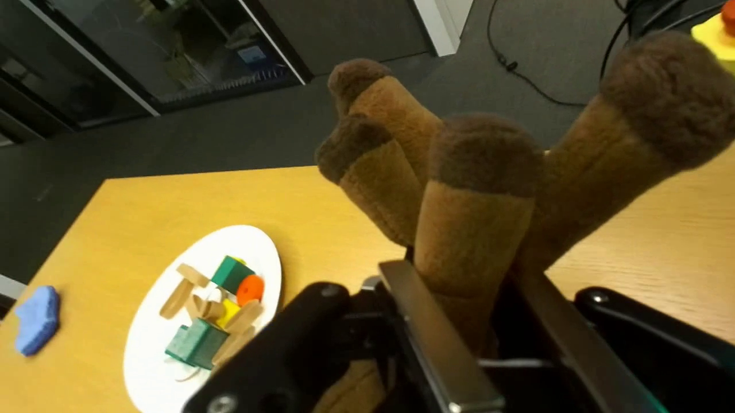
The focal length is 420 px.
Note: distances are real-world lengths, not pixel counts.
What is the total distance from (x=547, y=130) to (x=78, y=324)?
1.61 metres

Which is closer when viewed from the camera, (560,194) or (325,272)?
(560,194)

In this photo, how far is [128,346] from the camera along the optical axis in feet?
1.74

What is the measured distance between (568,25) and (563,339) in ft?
7.25

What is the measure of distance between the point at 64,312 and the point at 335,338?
78.0 cm

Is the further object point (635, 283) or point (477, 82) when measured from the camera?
point (477, 82)

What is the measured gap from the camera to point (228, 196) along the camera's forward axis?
0.64 metres

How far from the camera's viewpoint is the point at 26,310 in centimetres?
72.3

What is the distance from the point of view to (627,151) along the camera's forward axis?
0.10 m

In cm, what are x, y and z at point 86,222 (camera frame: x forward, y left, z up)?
(86.6, 58.2, -2.8)

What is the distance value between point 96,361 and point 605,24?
2113 millimetres

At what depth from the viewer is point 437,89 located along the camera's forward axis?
2.18 metres

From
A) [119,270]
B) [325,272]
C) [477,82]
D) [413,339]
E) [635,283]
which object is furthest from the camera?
[477,82]

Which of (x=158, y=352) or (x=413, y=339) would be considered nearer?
(x=413, y=339)

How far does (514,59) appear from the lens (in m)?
1.99

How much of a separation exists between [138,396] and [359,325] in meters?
0.47

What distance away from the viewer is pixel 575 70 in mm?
1761

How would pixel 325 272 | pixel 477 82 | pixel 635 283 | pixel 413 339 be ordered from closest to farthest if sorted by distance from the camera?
pixel 413 339 < pixel 635 283 < pixel 325 272 < pixel 477 82

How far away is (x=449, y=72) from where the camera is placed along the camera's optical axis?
2205 millimetres

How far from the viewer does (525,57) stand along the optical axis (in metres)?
1.96

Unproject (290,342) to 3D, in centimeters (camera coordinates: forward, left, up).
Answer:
(9.4, 1.8, -3.0)

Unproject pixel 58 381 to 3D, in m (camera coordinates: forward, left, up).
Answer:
(0.588, 0.434, -0.241)

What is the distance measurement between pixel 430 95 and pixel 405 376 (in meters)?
2.20
